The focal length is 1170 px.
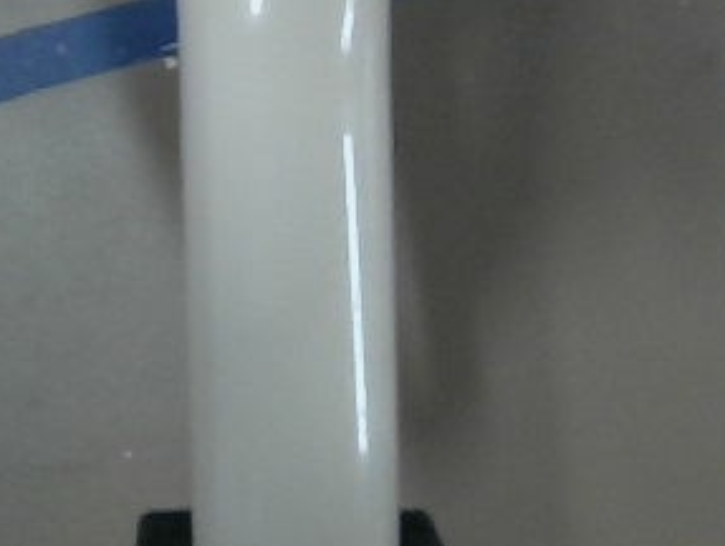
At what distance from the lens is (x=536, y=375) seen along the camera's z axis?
0.699 feet

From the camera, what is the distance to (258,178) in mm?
129

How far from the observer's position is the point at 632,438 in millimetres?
221

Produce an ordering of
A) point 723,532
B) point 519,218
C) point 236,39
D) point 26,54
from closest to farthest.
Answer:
point 236,39 < point 26,54 < point 519,218 < point 723,532

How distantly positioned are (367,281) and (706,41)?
8.9cm

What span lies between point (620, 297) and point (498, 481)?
4.0 cm

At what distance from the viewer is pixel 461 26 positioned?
0.609 feet

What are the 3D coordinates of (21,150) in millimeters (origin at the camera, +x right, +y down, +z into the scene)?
(-55, -20, 184)

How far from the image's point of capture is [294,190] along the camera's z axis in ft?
0.424

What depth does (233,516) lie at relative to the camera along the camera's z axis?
0.441 feet

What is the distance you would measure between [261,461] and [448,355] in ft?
0.264

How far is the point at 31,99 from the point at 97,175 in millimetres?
16

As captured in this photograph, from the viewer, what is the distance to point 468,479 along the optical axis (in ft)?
0.722

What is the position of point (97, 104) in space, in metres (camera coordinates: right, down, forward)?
(-0.042, -0.027, 0.183)

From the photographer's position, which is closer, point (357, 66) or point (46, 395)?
point (357, 66)

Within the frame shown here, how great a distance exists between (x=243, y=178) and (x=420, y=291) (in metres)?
0.079

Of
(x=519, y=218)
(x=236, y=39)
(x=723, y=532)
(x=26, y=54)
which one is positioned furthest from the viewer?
(x=723, y=532)

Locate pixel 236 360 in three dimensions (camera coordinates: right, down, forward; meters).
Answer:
(-0.014, 0.010, 0.132)

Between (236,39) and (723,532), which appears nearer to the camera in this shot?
(236,39)

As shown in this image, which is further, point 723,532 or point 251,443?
point 723,532

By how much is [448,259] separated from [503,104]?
0.091 ft

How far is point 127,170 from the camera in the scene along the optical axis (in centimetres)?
18.8

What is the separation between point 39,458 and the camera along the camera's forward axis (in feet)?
0.680
